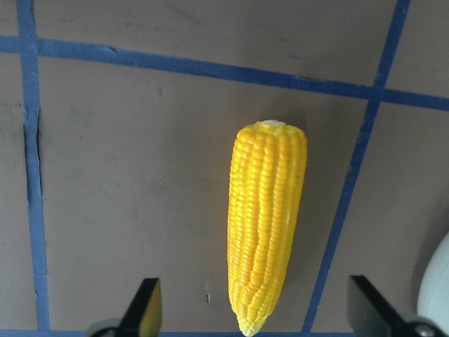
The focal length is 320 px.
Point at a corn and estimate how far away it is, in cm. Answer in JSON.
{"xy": [270, 147], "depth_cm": 20.2}
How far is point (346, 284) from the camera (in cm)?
30.5
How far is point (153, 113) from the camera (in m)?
0.226
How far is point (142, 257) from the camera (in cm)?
26.7
